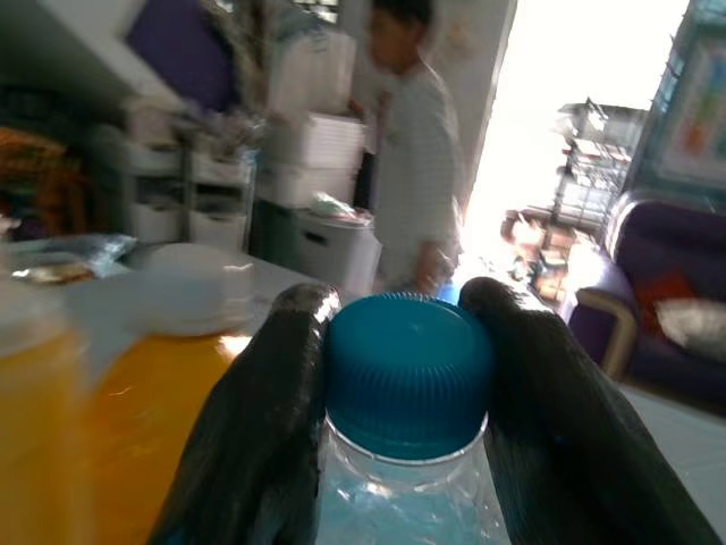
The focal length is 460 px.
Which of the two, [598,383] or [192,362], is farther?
[192,362]

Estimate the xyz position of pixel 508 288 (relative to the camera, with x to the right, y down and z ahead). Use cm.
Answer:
(2.7, 0.4, 8.4)

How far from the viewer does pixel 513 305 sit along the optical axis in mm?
78

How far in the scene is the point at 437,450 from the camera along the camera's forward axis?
2.91 inches

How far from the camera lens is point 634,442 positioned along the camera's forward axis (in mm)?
60

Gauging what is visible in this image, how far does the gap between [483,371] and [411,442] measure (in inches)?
0.65

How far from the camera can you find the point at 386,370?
0.240ft

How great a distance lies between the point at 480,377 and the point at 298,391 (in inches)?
1.20

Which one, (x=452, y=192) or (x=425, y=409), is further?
(x=452, y=192)

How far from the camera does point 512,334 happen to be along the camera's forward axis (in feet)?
0.239

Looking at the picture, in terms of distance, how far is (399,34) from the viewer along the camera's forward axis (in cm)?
111.5

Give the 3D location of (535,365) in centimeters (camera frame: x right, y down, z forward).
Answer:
(2.5, 1.4, 6.6)

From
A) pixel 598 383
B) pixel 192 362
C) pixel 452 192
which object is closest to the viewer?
pixel 598 383

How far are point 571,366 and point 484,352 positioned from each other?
0.015m

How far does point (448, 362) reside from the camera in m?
0.074

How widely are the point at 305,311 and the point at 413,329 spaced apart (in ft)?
0.062

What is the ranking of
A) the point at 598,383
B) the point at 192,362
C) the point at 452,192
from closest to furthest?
the point at 598,383, the point at 192,362, the point at 452,192

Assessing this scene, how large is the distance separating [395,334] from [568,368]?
2.8 cm

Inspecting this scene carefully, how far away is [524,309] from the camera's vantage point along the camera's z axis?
3.01 inches

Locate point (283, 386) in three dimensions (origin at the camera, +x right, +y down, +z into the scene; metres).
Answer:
(-0.011, 0.017, 0.062)

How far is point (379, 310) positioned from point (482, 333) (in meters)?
0.019

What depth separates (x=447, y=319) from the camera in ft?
0.267
